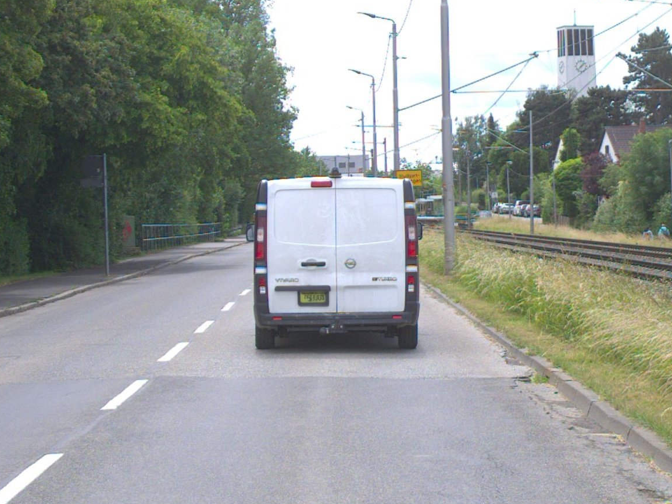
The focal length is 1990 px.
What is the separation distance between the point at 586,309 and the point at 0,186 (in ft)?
94.8

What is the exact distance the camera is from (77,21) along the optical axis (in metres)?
47.5

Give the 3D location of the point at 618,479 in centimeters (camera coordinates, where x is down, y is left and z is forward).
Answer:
(132, -166, 1167)

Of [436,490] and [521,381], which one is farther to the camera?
[521,381]

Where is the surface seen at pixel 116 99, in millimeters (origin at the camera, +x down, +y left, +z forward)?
(-3786, 5483, 49767)

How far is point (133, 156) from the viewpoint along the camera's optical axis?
5922cm

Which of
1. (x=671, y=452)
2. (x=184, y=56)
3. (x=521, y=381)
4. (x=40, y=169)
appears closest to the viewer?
(x=671, y=452)

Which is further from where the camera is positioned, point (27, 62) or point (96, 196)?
point (96, 196)

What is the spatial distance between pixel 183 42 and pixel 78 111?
487 inches

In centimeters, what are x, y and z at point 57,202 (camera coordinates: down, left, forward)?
(-154, 856, 6144)

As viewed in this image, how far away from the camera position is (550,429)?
1440 cm

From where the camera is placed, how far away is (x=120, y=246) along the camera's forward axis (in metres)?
66.9

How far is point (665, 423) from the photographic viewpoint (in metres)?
13.4

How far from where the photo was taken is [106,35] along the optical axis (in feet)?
164

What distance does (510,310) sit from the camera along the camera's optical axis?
28926mm

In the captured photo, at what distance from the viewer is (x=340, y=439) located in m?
13.8

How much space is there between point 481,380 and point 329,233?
3.10 m

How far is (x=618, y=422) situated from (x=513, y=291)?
623 inches

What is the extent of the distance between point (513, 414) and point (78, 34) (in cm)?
3352

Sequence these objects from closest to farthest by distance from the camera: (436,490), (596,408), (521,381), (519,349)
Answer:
(436,490) < (596,408) < (521,381) < (519,349)

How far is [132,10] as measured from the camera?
51780 millimetres

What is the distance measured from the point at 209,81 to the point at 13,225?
1110 cm

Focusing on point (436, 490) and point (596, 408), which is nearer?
point (436, 490)
